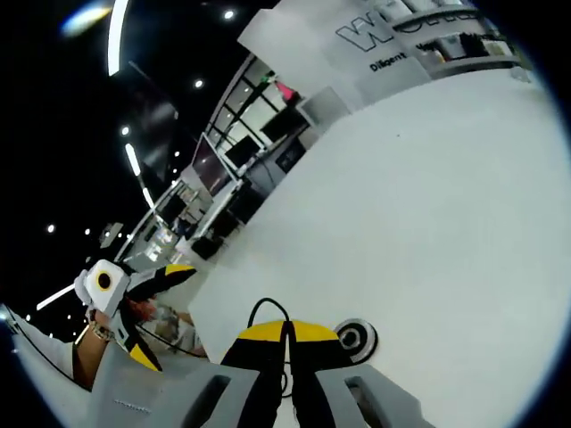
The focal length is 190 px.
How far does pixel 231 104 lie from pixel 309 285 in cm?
434.7

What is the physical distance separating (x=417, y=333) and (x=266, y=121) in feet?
13.37

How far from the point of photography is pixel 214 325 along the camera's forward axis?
0.32 m

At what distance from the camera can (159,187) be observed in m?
4.39

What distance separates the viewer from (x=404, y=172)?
10.26 inches

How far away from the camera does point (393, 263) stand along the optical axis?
17.8cm

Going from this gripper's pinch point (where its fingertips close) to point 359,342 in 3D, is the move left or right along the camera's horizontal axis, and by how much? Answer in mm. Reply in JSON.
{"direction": "right", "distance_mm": 54}

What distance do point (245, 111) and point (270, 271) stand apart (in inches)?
161.29

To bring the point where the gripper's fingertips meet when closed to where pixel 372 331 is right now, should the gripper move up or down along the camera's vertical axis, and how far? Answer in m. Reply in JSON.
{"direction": "down", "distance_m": 0.024}

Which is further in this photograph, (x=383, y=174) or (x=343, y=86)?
(x=343, y=86)

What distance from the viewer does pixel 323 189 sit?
0.43 m

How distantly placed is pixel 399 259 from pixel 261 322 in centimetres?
20.3

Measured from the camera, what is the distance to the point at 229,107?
3426 mm

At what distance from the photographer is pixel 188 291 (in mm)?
3102

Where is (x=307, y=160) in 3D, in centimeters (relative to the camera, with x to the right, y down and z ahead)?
(7.9, -27.5, 72.8)

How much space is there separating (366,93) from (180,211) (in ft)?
11.85

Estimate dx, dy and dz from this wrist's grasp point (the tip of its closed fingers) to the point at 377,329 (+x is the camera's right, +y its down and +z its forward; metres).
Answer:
(0.078, 0.031, 0.014)

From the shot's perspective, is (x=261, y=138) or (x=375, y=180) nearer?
(x=375, y=180)

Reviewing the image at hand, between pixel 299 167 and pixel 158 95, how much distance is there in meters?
0.59

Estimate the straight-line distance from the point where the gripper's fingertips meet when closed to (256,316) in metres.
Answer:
0.17

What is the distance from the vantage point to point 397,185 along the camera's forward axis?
25.5 cm

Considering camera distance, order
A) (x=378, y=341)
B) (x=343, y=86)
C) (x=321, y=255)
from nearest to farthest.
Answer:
(x=378, y=341), (x=321, y=255), (x=343, y=86)

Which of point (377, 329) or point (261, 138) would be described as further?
point (261, 138)

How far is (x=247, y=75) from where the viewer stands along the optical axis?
263.6cm

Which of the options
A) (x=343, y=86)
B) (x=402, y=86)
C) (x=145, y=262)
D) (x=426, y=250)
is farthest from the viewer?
(x=145, y=262)

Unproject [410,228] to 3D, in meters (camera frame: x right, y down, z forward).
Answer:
(0.145, 0.001, 0.189)

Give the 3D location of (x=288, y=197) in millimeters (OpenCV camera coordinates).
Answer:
(2, -88, 546)
